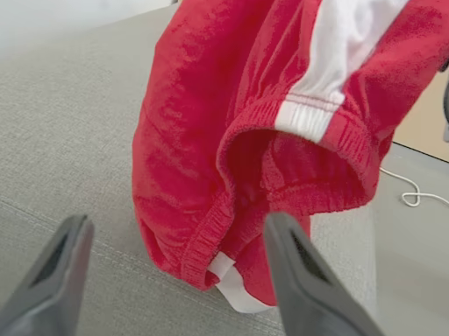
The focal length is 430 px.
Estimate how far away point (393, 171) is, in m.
1.420
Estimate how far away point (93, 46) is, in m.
0.609
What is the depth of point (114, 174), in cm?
39.7
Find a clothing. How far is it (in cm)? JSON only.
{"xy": [306, 44], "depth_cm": 18.3}
